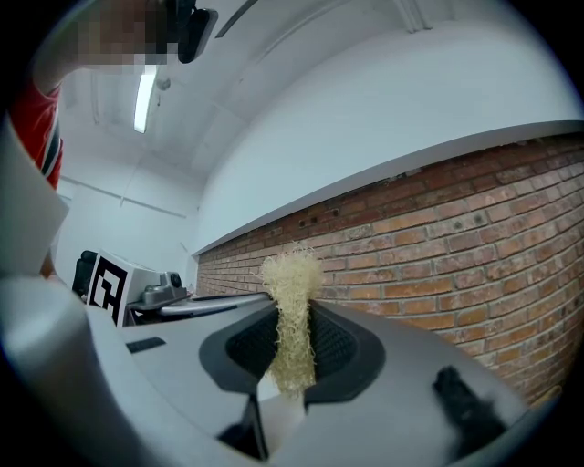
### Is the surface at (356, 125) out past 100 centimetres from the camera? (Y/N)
N

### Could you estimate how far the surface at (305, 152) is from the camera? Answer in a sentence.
Relative to the camera, the surface at (305, 152) sits at a depth of 67.1 centimetres.

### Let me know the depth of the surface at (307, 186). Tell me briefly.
The scene depth at the surface at (307, 186) is 60.0 centimetres.

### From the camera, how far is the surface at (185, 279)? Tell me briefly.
The surface at (185, 279) is at a depth of 205.5 centimetres.

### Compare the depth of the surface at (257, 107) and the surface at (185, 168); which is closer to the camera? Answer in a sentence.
Between the surface at (257, 107) and the surface at (185, 168), the one that comes first in depth is the surface at (257, 107).

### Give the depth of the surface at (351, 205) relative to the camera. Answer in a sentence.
The distance between the lens and the surface at (351, 205) is 58.6 centimetres.

